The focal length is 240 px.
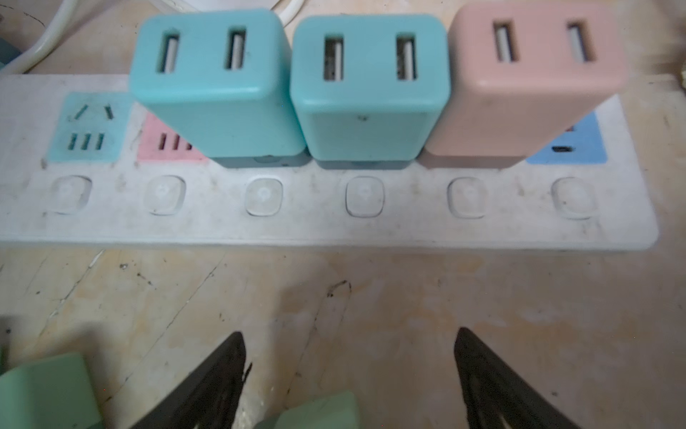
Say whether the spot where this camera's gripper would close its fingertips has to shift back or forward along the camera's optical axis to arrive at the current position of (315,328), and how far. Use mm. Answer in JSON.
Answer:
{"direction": "forward", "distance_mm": 21}

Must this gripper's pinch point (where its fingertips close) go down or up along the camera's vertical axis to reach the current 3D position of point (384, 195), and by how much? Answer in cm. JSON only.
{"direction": "up", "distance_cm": 5.6}

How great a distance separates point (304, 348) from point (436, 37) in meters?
0.122

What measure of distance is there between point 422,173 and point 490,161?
2.5 centimetres

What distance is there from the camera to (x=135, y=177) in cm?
10.4

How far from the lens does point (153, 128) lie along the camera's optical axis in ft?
0.359

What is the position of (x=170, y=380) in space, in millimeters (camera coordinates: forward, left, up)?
(112, 82, -75)

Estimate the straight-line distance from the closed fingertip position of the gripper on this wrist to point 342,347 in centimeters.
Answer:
2.1

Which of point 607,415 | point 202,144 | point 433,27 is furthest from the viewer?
point 607,415

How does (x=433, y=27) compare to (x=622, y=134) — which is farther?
(x=622, y=134)

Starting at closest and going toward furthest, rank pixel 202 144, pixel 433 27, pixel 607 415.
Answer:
pixel 433 27 → pixel 202 144 → pixel 607 415

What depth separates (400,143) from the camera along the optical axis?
76 mm

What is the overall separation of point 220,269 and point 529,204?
0.144 metres

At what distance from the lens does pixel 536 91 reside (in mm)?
57

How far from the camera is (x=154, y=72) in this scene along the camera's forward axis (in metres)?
0.062

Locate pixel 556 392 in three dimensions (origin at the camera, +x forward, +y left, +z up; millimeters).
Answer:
(106, -92, -76)

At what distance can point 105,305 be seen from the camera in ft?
0.396

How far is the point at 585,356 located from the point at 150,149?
0.215 meters

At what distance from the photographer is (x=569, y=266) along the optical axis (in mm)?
118

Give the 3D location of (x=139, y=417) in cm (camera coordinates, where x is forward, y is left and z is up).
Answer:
(10.8, 9.4, -8.8)

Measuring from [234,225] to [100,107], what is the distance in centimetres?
8.8

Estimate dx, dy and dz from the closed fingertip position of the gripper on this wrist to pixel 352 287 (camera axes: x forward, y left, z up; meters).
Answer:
(0.025, -0.004, 0.014)

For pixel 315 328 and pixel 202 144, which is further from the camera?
pixel 315 328

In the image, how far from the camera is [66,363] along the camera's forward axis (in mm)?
105

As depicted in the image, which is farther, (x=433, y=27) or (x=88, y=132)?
(x=88, y=132)

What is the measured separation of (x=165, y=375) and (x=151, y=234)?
0.065 meters

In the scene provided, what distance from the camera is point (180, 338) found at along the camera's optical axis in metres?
0.116
